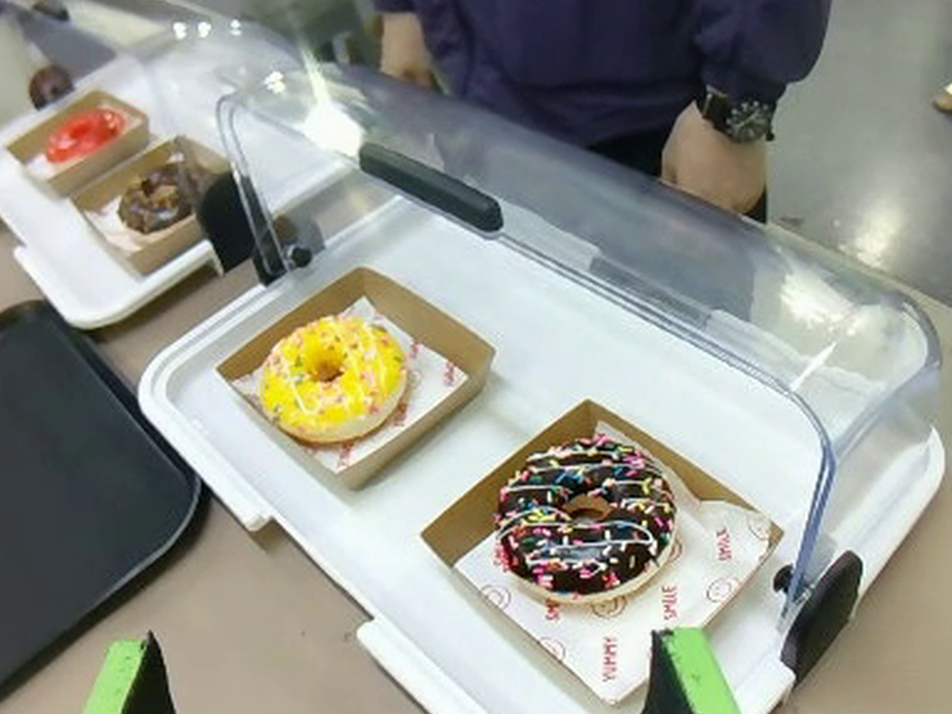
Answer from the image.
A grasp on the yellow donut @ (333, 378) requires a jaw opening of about 9.4 centimetres.
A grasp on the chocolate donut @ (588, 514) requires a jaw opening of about 9.1 centimetres.
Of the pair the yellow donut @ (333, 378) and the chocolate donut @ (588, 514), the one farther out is the yellow donut.
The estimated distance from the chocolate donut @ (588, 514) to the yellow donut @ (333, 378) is 20.2 centimetres.
